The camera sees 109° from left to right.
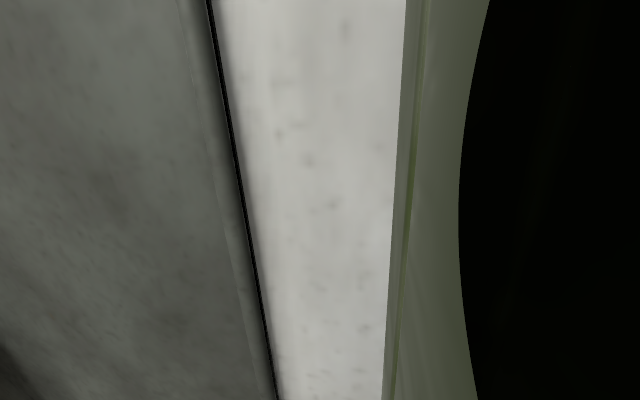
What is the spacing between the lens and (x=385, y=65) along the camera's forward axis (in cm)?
21.7

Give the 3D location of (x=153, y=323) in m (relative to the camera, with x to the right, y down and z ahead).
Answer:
(-0.308, 0.229, 0.429)

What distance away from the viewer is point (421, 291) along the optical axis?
2.8 cm

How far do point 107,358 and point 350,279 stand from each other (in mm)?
599

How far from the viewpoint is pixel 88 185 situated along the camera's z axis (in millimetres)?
343

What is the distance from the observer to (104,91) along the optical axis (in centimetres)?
28.3

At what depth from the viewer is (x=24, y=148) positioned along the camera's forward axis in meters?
0.343

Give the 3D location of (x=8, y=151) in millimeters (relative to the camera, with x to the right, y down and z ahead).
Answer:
(-474, -74, 352)

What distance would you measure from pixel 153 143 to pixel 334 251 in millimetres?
269

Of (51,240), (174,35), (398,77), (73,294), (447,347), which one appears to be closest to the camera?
(447,347)

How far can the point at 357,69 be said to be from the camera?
0.731 ft

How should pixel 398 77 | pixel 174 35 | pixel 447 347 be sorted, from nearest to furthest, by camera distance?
pixel 447 347
pixel 398 77
pixel 174 35

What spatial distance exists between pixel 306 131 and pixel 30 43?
14.05 inches

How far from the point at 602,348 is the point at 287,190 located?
0.269m

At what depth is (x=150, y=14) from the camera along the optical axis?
0.790 ft

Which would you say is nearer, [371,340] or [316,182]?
[316,182]

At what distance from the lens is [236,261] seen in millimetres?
298

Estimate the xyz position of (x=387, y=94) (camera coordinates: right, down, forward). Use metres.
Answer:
(0.066, -0.102, 0.225)

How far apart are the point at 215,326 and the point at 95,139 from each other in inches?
13.08

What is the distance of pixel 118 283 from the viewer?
409 mm

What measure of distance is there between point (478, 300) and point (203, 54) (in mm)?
276

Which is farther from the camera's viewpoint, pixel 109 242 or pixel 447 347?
pixel 109 242

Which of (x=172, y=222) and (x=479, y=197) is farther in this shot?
(x=172, y=222)
